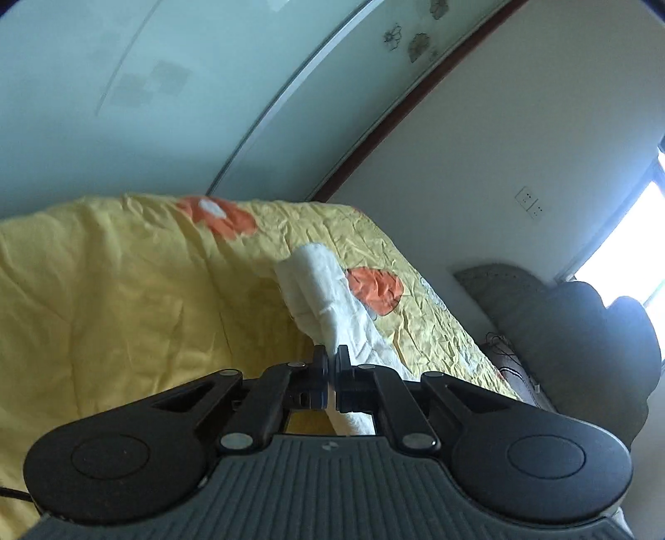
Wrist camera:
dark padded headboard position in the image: (582, 332)
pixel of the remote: not in frame
